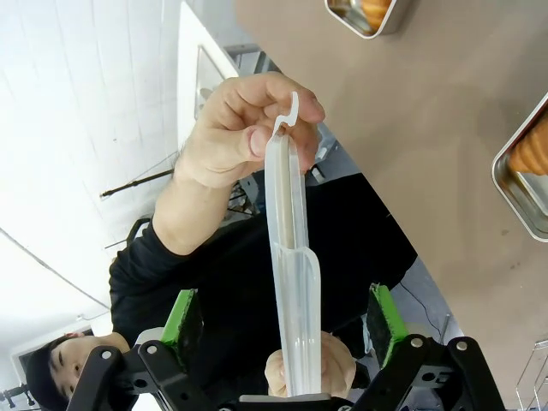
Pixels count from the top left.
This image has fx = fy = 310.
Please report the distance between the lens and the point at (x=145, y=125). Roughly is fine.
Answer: The point at (x=145, y=125) sits about 2.33m away.
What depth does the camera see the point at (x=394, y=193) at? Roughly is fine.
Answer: Its depth is about 0.54m.
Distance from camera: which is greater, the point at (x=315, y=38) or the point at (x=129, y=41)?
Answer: Farther: the point at (x=129, y=41)
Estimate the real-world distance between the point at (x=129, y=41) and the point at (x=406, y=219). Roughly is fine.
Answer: I get 1.90m.
